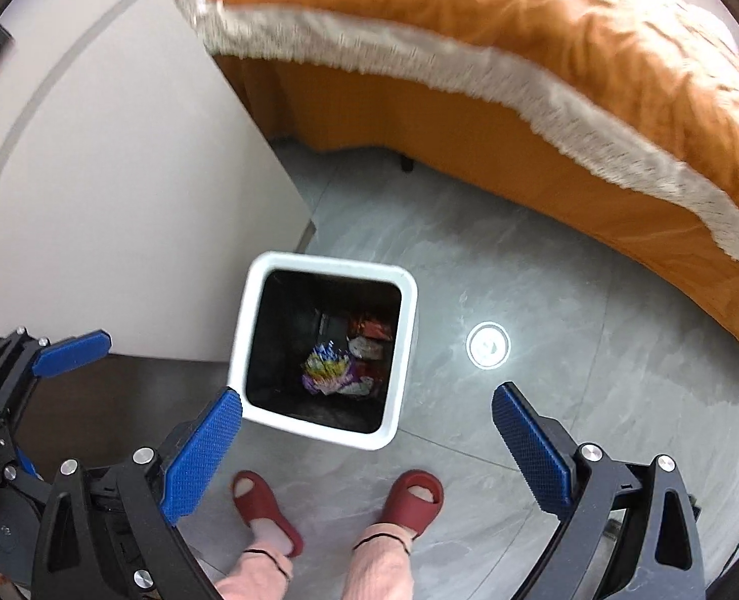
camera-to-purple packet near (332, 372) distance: 0.518 m.
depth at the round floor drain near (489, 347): 0.596 m.
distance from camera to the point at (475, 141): 0.422 m.
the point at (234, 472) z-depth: 0.603 m.
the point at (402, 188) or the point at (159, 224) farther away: The point at (402, 188).
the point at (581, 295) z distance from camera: 0.587 m.
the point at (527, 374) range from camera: 0.573 m.
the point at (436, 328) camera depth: 0.619 m.
